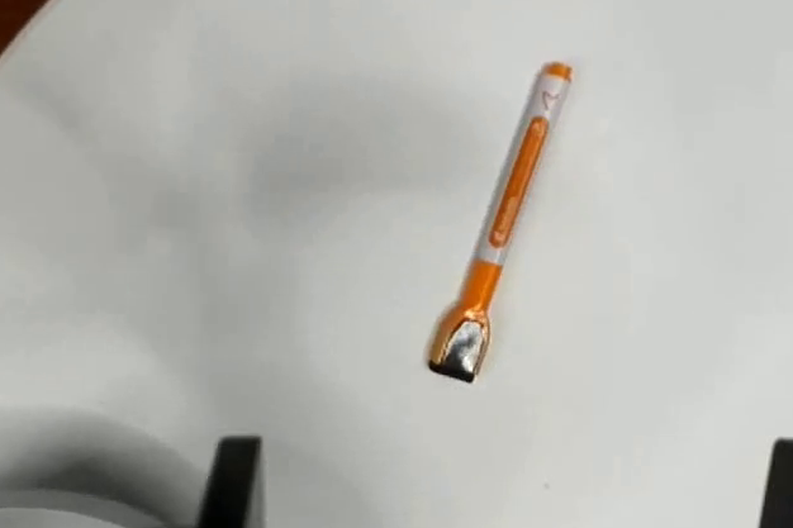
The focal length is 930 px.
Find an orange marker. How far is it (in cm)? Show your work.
Pixel: (461, 331)
Edge pixels: (449, 375), (553, 64)
Span in the image = √((553 − 449)² + (375 − 64)²) = 328 px
Real span ≈ 11.9 cm
Distance = focal length × real span ÷ span in the image = 930 × 11.9 ÷ 328 = 33.7 cm
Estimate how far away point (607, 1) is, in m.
0.33
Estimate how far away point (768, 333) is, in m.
0.37
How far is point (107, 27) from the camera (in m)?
0.33
